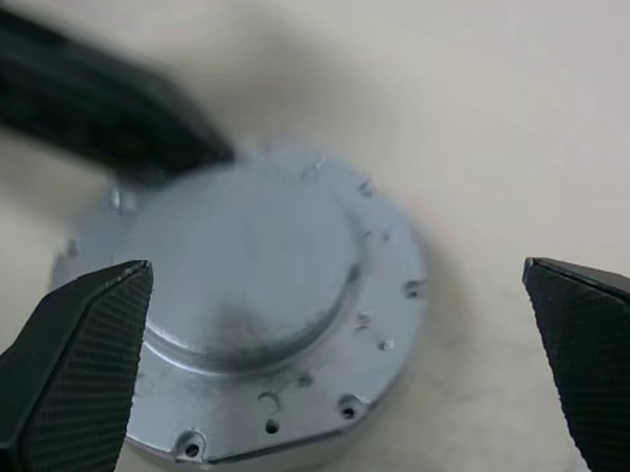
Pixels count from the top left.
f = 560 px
- range to the lid at (x=251, y=302): 13.3 centimeters
- depth of the point at (x=191, y=295): 13.4 centimeters
- the point at (x=470, y=431) z-depth: 15.1 centimeters
- nearest to cam (the point at (x=629, y=293)|the point at (x=343, y=384)): the point at (x=629, y=293)
- straight-line distance the point at (x=127, y=240) to the lid at (x=251, y=302): 3.7 centimeters
- farthest of the point at (x=337, y=432) and the point at (x=54, y=371): the point at (x=337, y=432)
- Euclidean the point at (x=343, y=384)–the point at (x=470, y=431): 4.3 centimeters
- distance camera to the point at (x=127, y=240): 14.1 centimeters
